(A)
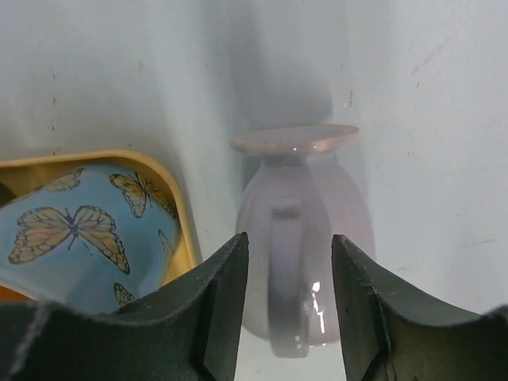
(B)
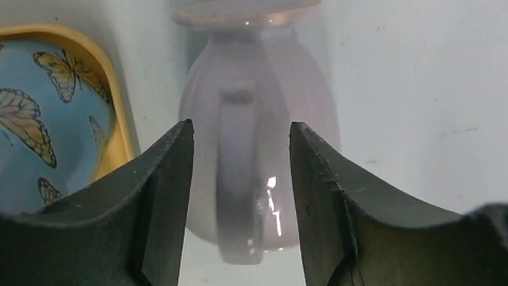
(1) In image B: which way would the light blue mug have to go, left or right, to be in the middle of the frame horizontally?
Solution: right
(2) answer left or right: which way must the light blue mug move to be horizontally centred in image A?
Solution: right
